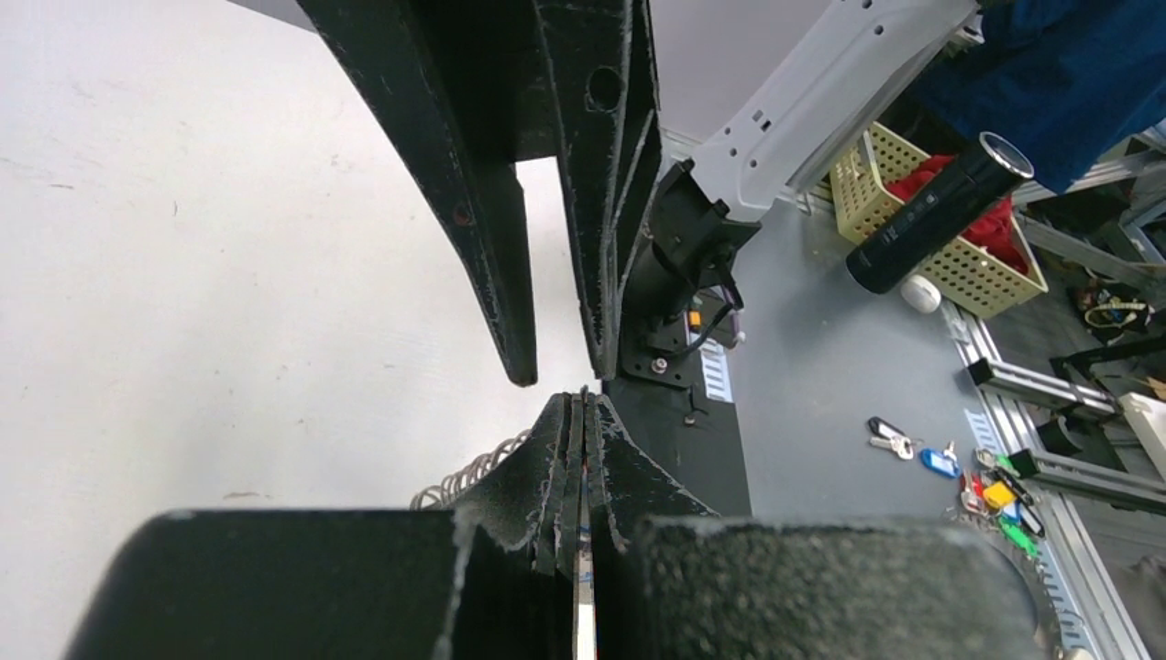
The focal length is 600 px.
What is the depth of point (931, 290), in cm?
77.8
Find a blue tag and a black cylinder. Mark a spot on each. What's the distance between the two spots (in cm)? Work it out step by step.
Blue tag: pixel (937, 461), depth ≈ 62.6 cm
Black cylinder: pixel (985, 172), depth ≈ 62.9 cm
Gap across the image ≈ 31.1 cm
Depth gap = 62.9 − 62.6 = 0.3 cm
Straight-line distance = √(gap across the image² + depth gap²) = √(31.1² + 0.3²) = 31.1 cm
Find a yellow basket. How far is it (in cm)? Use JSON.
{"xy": [982, 285], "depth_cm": 81.1}
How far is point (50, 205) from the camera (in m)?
0.404
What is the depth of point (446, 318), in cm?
48.1
